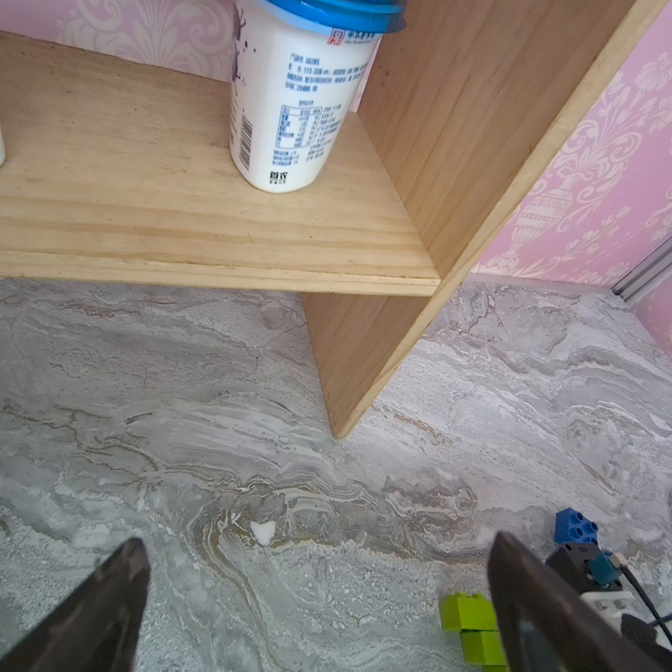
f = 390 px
**Question:** From which side should air be blown at the small square green brick located at x=481, y=643 to move it away from the photo's middle, left or right? Format: JSON
**Answer:** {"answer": "left"}

**Question:** A hand reaching in from which edge of the photo is more likely to knock the blue brick located at x=577, y=530, right or left? Format: JSON
**Answer:** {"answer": "right"}

